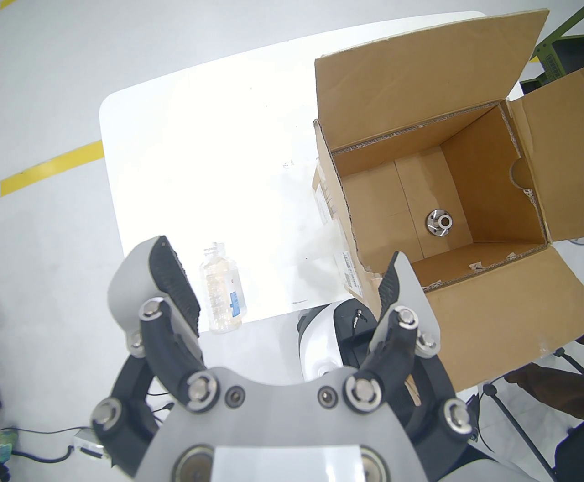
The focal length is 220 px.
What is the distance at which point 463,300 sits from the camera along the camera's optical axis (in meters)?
0.288

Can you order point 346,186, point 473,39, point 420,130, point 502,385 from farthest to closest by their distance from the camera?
point 502,385 → point 346,186 → point 420,130 → point 473,39

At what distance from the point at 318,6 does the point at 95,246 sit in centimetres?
176.2

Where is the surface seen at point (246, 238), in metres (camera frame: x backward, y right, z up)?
(-0.480, -0.082, 0.011)

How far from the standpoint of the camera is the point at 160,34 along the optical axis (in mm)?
1110

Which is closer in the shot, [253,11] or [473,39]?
[473,39]

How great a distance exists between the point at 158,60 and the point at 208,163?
3.760 ft

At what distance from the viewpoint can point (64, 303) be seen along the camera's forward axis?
3.624 feet

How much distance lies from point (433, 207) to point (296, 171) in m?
0.304

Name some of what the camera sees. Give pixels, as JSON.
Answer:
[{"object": "clear plastic bottle", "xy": [221, 292]}]

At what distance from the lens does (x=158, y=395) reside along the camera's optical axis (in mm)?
1073

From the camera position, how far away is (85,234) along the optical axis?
111.0 centimetres

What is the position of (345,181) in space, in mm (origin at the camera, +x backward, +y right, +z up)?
(-467, 132, 132)

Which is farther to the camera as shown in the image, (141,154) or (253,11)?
(253,11)

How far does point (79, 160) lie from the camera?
3.673 feet

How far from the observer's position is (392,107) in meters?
0.274

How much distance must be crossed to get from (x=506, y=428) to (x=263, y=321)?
4.833 feet

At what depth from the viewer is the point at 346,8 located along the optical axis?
109.5cm
